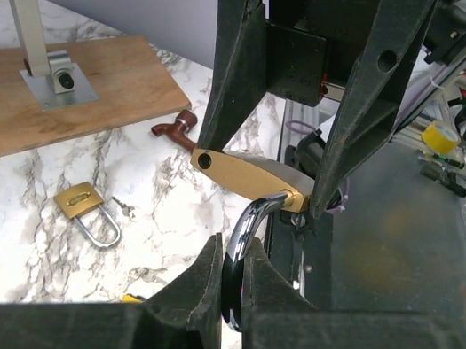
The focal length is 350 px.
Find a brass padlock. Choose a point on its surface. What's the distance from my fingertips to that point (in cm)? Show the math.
Where the fingertips would meet: pixel (236, 245), depth: about 14.9 cm
Brass padlock: pixel (78, 199), depth: about 53.1 cm
Forward = object depth - fingertip depth = 53.1 - 14.9 = 38.2 cm
Right of the fingertips: about -26.0 cm
Down from the fingertips: about -2.2 cm
Total distance = sqrt(forward^2 + right^2 + down^2) = sqrt(38.2^2 + (-26.0)^2 + (-2.2)^2) = 46.3 cm
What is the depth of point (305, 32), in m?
0.200
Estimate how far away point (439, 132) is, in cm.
94.7
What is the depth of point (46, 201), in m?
0.525
